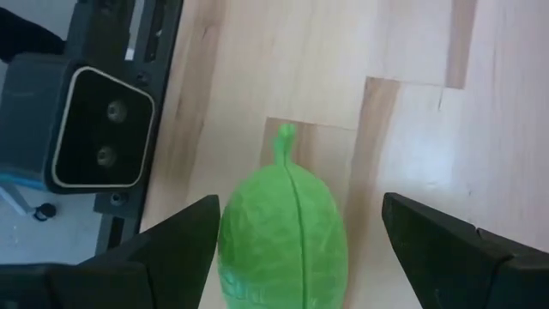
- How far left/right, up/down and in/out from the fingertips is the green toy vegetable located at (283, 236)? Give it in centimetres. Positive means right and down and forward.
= (-0.8, 0.1, -1.9)
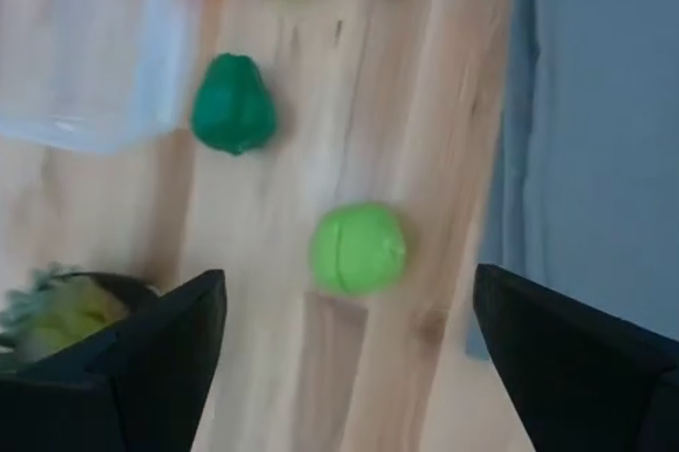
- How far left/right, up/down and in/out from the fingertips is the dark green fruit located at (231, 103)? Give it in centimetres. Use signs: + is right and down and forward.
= (-5.1, -2.7, 14.6)
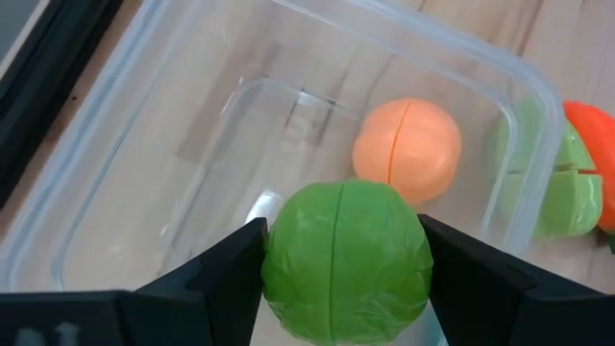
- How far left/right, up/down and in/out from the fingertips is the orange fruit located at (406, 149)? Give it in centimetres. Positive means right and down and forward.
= (3.1, -2.1, 3.3)
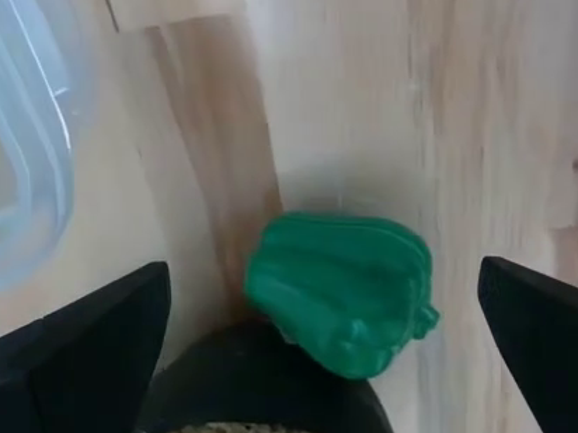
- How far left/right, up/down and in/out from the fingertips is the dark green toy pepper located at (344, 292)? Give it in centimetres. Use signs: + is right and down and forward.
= (0.7, 1.1, 1.2)
